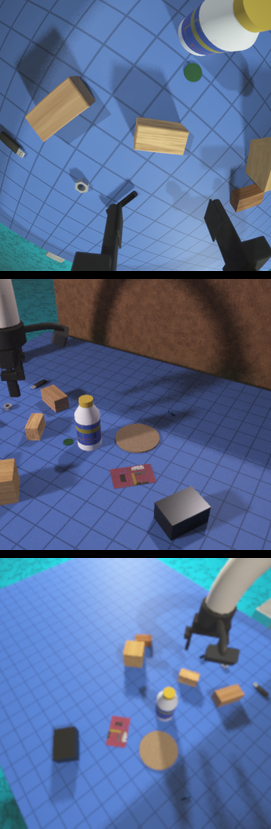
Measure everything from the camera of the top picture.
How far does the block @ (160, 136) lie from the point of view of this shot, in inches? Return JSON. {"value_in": 7.4}
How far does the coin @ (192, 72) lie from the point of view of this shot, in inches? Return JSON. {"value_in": 7.8}
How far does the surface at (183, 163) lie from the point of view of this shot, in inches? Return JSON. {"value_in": 9.6}
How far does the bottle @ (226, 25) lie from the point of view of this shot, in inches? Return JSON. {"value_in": 3.8}
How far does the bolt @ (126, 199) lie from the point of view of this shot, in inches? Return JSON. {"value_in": 9.9}
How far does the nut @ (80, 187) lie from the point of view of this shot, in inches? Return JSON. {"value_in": 9.9}
